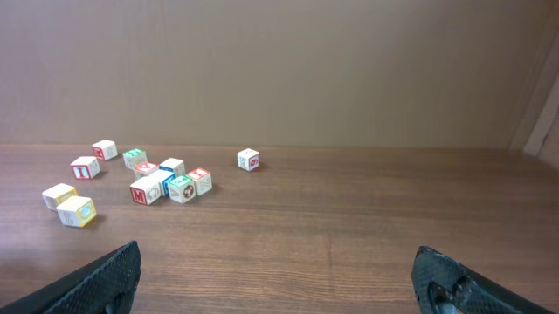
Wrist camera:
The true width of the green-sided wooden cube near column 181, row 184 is four centimetres.
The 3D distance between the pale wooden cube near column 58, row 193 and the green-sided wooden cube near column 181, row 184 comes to seventeen centimetres.
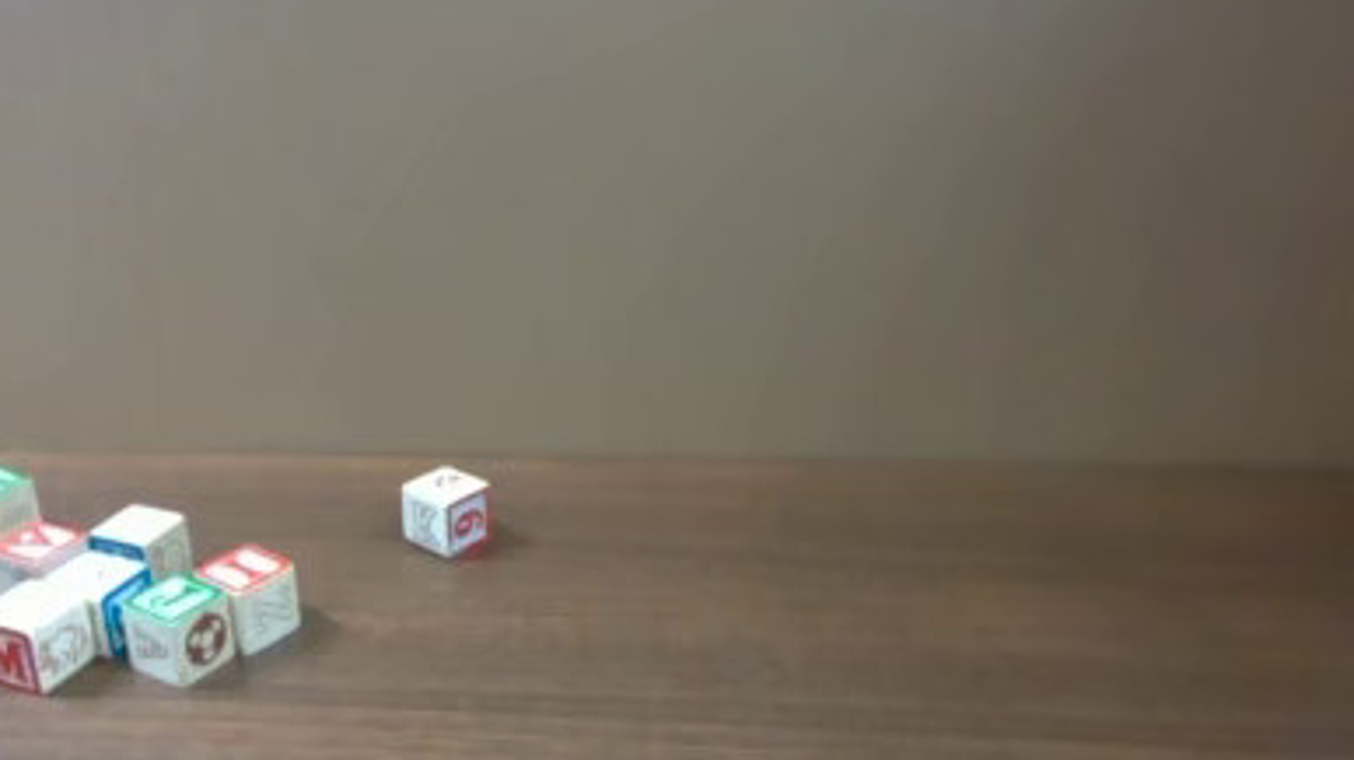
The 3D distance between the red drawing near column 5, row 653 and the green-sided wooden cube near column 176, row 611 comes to seven centimetres.
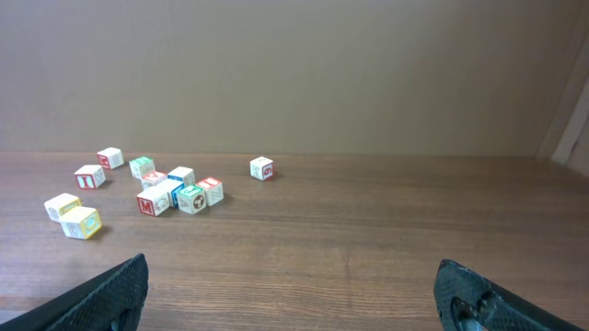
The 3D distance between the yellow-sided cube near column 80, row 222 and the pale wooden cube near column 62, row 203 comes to six centimetres.
